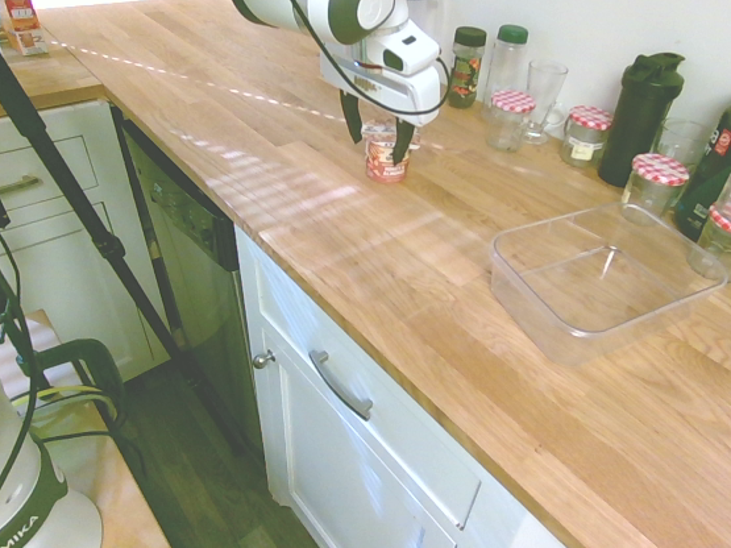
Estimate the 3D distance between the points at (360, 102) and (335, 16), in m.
0.259
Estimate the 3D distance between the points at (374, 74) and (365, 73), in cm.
1.8
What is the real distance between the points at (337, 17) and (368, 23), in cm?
3.9
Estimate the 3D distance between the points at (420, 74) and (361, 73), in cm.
10.3
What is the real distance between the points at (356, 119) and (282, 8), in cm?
26.0
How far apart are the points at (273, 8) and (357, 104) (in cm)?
24.1
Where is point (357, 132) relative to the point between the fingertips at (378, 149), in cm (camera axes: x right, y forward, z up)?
-3.3, 0.2, 2.7
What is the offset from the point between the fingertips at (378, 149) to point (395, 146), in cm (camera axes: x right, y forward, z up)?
2.8, -4.9, -0.4
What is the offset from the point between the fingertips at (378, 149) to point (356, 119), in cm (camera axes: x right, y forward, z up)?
-3.4, -1.7, 4.4
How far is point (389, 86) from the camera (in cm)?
69.7
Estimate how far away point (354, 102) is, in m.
0.779
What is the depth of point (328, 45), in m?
0.728
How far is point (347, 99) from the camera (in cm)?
78.1
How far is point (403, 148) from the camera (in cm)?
77.2
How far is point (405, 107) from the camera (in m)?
0.698
